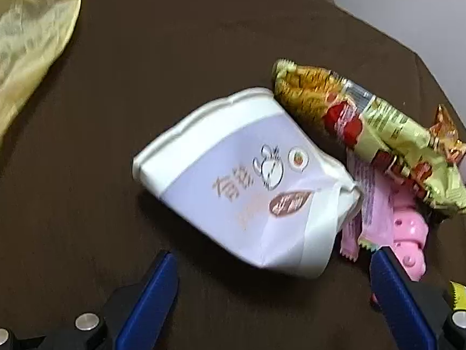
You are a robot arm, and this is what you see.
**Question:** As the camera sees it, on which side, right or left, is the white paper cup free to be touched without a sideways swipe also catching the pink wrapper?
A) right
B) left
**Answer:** B) left

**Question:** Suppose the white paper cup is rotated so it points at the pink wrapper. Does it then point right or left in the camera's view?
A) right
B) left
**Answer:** A) right

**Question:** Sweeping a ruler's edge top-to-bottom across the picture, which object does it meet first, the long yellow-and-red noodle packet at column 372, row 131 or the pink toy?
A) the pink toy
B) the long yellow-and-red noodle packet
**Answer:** B) the long yellow-and-red noodle packet

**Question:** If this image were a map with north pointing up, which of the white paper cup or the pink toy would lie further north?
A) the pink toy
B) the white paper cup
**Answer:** B) the white paper cup

